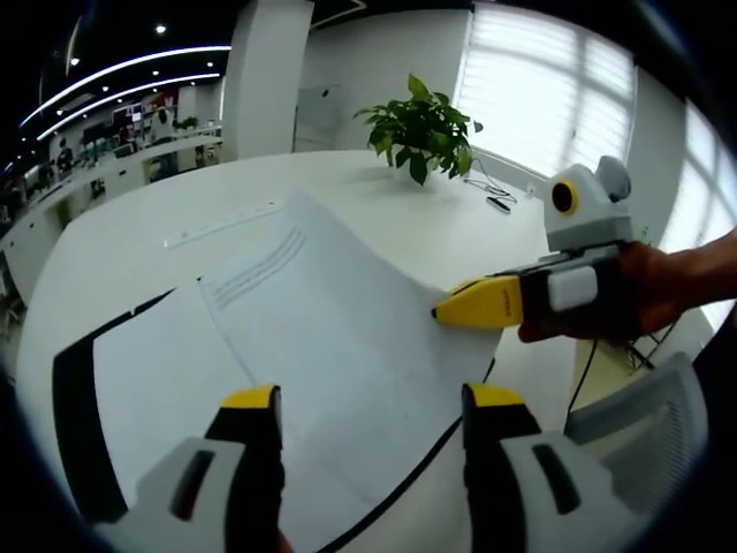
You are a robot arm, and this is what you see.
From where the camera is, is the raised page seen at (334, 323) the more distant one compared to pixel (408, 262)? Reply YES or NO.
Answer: NO
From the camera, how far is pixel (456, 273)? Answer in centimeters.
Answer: 36.6
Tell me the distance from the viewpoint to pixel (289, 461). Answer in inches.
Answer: 4.9
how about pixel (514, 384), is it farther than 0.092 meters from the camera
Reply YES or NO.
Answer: YES
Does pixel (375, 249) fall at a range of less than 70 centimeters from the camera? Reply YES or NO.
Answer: YES
